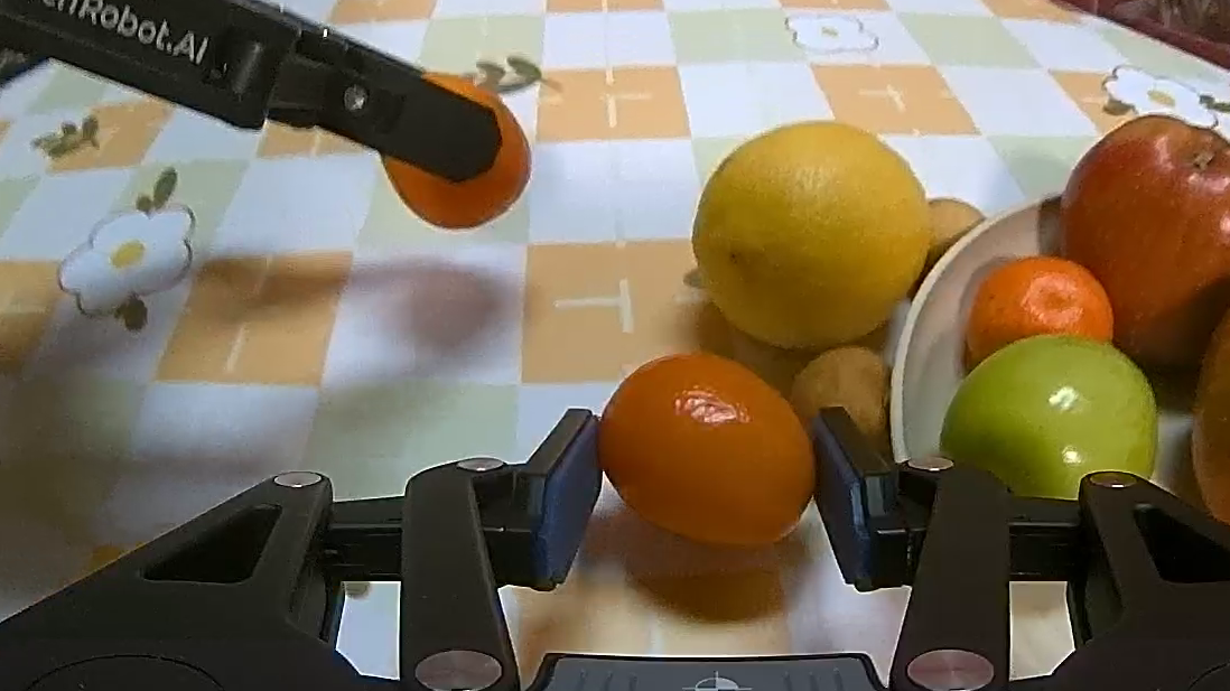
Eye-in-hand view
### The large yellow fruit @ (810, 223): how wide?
6 centimetres

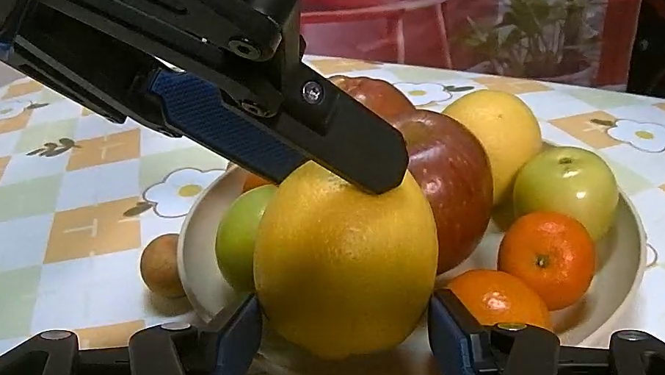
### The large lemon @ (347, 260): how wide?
5 centimetres

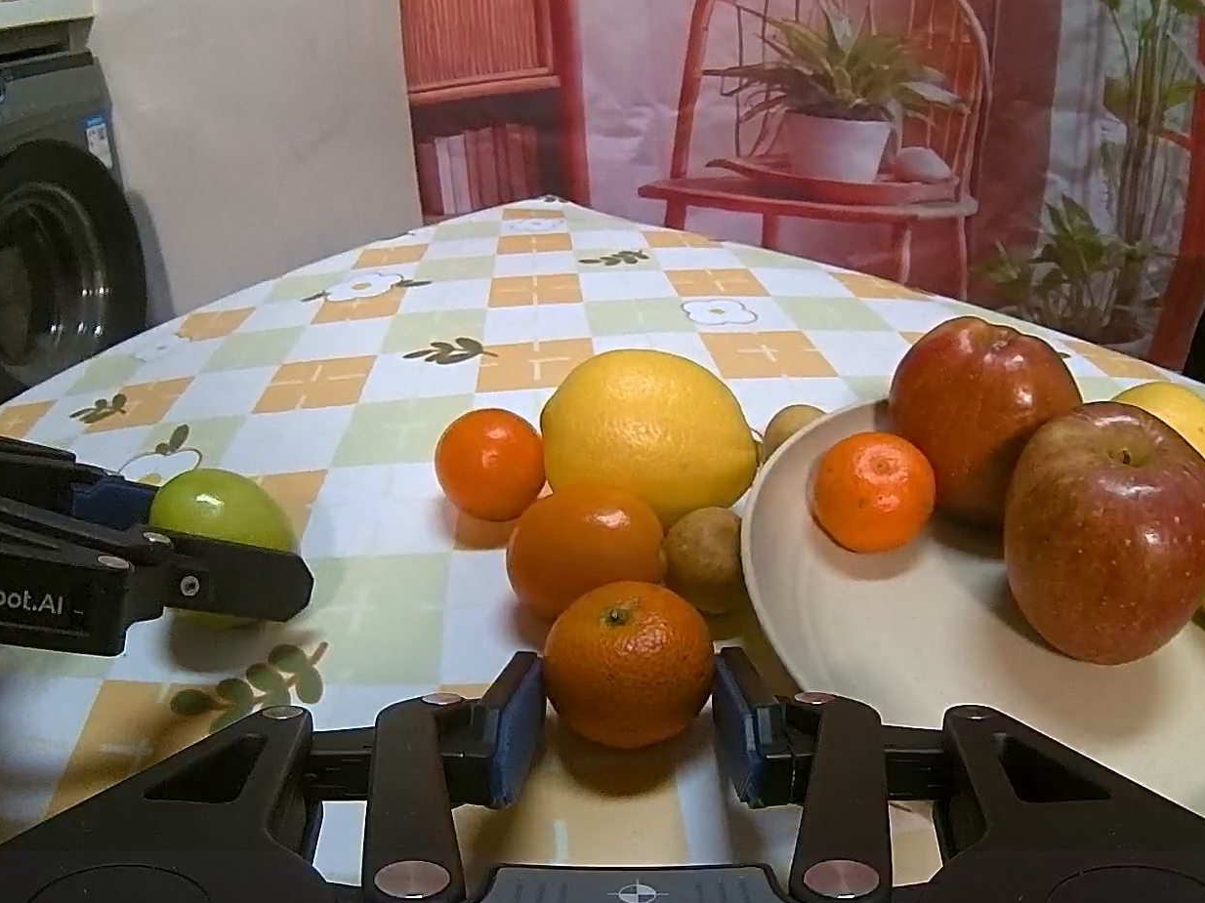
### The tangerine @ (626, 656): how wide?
3 centimetres

